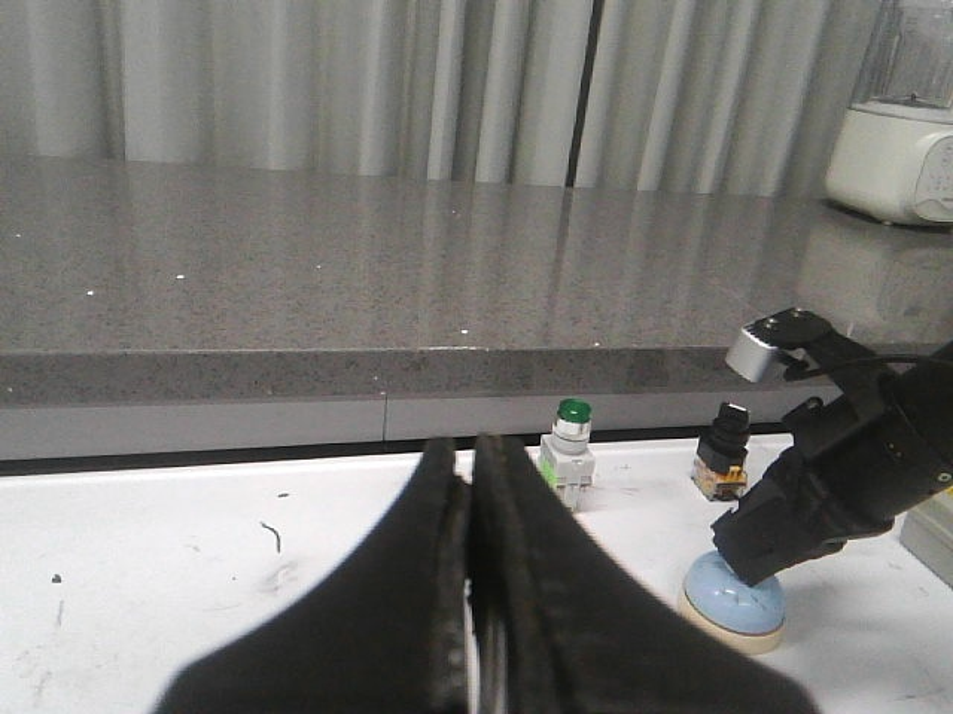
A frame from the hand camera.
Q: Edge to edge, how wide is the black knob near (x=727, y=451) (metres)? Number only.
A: 0.039
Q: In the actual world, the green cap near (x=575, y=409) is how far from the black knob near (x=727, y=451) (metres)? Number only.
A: 0.133
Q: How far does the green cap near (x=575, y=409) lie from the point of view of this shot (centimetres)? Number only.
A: 52.4
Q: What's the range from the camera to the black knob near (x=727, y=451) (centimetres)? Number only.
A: 56.4
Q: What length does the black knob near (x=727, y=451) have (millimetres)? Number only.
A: 77
